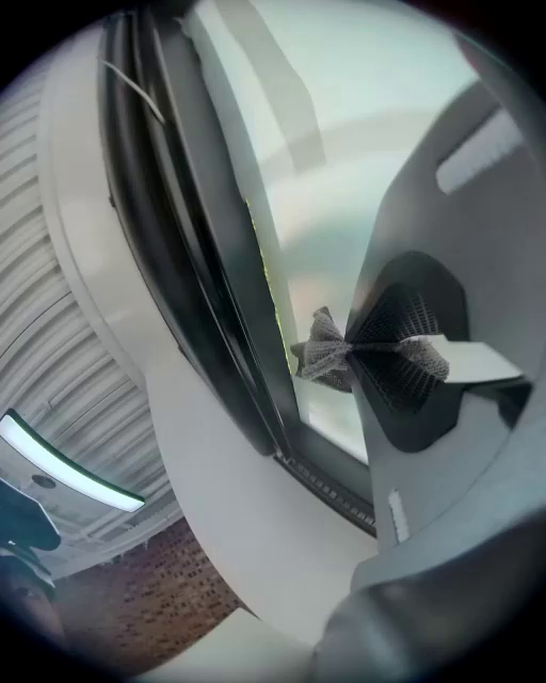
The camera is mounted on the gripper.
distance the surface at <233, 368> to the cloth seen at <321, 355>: 10.1 centimeters
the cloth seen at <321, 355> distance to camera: 11.2 centimeters
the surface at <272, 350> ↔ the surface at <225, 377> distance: 7.0 centimeters
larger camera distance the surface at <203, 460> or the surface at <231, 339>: the surface at <203, 460>
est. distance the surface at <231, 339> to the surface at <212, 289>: 4.9 centimeters
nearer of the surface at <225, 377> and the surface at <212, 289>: the surface at <212, 289>
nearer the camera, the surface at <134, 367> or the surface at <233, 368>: the surface at <233, 368>
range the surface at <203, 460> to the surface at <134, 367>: 97.3 centimeters
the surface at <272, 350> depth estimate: 21.3 centimeters
